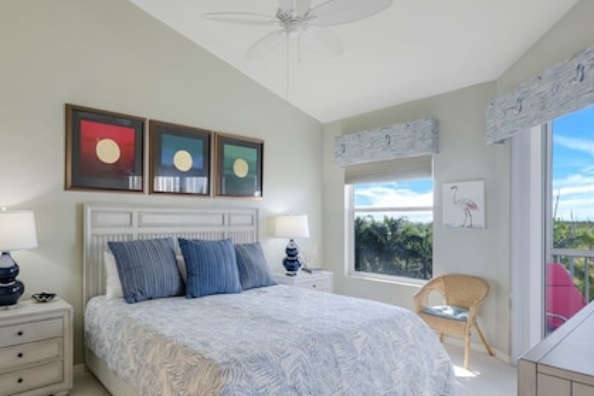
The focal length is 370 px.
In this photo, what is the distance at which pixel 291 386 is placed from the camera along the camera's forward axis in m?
1.75

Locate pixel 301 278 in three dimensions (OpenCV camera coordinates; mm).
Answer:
(15, 920, 4182)

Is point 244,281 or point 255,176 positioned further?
point 255,176

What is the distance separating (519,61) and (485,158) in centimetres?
84

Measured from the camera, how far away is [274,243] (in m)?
4.57

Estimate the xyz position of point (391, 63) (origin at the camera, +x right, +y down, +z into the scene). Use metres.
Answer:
(0.85, -1.26, 3.85)

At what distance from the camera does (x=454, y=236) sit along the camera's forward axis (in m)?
4.09

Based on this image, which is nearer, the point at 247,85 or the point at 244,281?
the point at 244,281

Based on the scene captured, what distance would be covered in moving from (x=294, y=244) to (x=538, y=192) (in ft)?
7.68

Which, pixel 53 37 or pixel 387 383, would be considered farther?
pixel 53 37

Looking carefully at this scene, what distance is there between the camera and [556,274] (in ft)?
11.8

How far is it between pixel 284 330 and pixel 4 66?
2.81 metres

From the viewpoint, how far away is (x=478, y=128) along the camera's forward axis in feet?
13.1

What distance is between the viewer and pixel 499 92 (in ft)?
12.5

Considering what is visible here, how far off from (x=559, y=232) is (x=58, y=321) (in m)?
4.12

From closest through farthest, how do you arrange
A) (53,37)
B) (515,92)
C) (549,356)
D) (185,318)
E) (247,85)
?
(549,356)
(185,318)
(53,37)
(515,92)
(247,85)

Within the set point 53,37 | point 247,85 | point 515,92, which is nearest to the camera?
point 53,37

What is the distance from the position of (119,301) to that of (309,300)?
147 centimetres

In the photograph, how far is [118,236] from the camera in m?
3.10

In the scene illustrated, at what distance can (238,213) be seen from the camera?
13.5ft

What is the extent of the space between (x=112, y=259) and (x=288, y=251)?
6.89 ft

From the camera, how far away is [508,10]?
10.1 feet

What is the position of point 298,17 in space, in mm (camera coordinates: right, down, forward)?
(-19, -1089, 2393)
